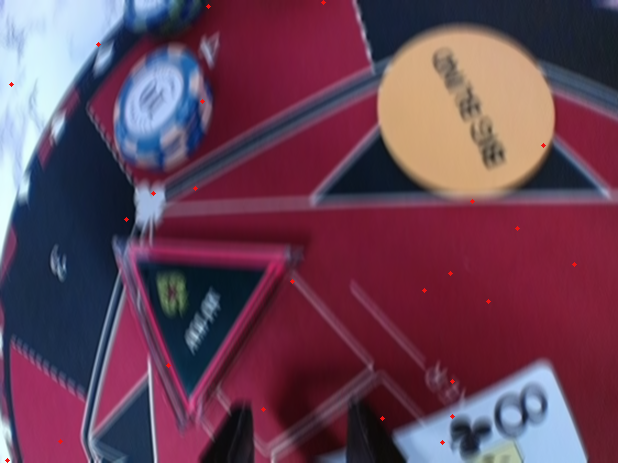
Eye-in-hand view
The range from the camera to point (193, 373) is 10.9cm.
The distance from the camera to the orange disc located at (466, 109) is 9.0cm.
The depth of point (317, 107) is 10.9cm.
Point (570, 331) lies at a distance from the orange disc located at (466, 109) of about 6.3cm.
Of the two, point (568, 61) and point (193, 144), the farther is point (193, 144).
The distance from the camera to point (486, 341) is 8.6cm.
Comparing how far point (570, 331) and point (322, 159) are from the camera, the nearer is point (570, 331).
